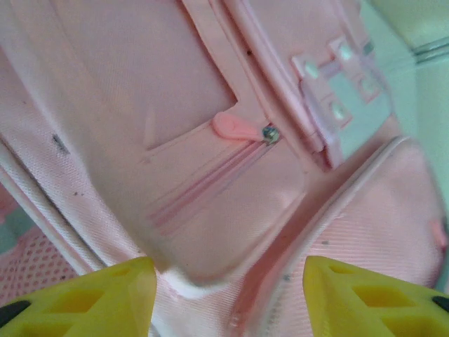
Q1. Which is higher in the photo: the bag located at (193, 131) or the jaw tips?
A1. The bag located at (193, 131)

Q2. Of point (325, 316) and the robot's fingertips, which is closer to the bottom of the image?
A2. Point (325, 316)

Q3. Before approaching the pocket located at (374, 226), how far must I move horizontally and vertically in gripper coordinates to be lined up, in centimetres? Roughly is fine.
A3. 9 cm right, 3 cm down

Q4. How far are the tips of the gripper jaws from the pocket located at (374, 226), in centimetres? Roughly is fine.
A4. 12 cm

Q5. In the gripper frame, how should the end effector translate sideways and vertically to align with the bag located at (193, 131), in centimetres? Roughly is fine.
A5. 2 cm left, 3 cm up

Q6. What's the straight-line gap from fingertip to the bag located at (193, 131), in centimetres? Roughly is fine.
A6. 7 cm

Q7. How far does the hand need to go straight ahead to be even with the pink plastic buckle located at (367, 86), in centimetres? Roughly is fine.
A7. 16 cm

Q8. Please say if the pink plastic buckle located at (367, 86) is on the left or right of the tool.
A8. Right

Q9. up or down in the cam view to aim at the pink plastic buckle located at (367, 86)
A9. Up

